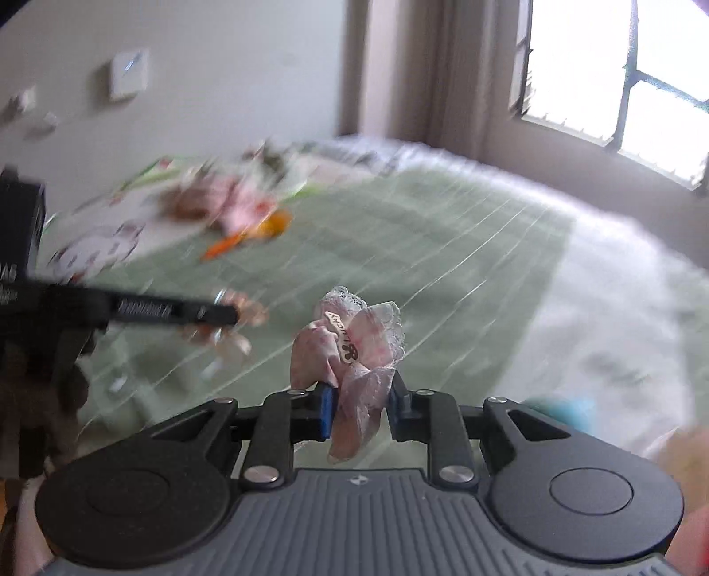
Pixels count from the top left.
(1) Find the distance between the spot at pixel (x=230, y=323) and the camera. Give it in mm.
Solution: 225 mm
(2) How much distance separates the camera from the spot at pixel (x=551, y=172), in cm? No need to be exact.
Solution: 168 cm
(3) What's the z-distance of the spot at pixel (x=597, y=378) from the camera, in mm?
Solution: 323 mm
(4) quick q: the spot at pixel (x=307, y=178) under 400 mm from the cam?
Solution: Nope
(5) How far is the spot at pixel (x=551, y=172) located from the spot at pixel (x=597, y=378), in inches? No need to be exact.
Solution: 72 in
